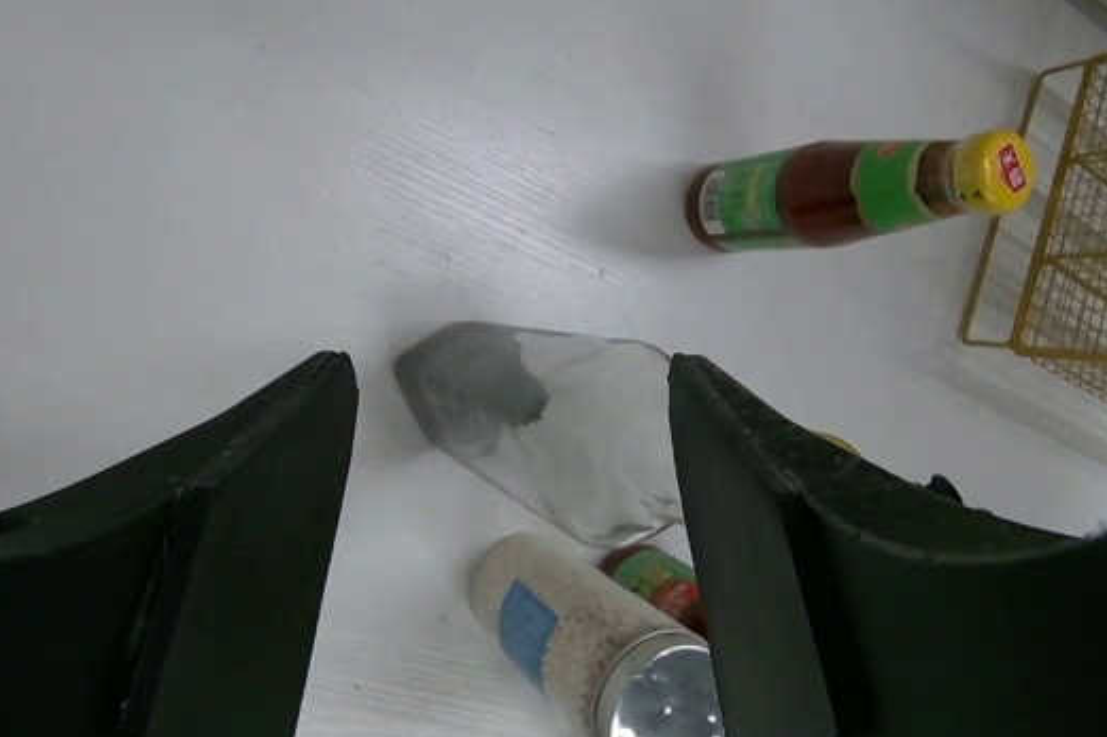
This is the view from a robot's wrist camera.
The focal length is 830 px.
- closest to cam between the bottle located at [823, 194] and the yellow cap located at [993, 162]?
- the yellow cap
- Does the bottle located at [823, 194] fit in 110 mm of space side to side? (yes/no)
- yes
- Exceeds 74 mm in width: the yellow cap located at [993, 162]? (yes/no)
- no
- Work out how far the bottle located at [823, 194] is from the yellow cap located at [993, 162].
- 78 mm
